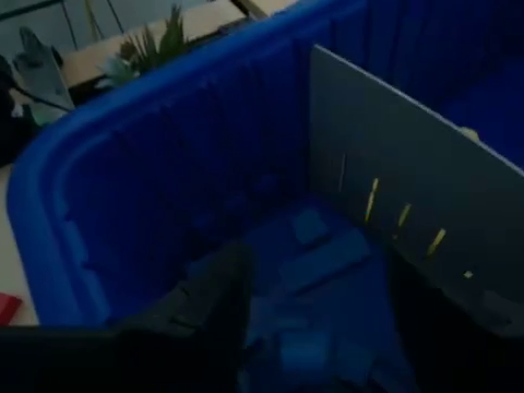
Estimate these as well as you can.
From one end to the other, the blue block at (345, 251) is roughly 9 cm.
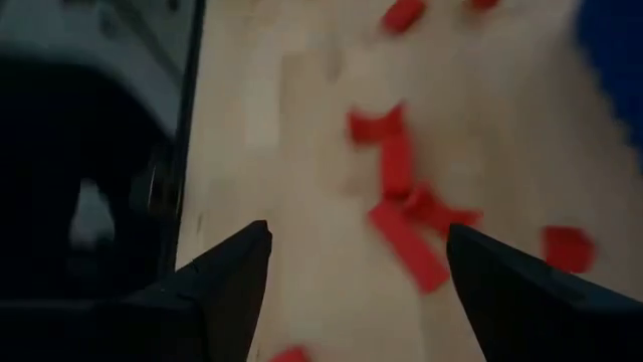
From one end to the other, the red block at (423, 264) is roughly 9 cm.
